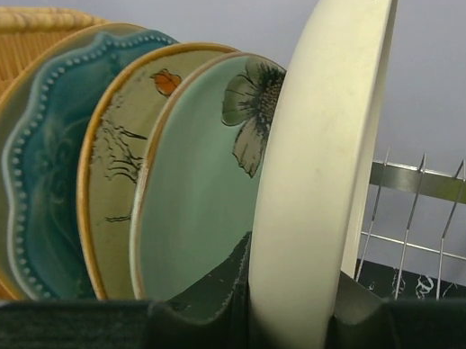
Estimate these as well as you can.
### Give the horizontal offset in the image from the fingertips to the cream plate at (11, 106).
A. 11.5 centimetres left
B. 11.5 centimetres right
A

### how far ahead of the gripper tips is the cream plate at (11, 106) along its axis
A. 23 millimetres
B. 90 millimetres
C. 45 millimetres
C

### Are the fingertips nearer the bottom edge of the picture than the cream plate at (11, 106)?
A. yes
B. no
A

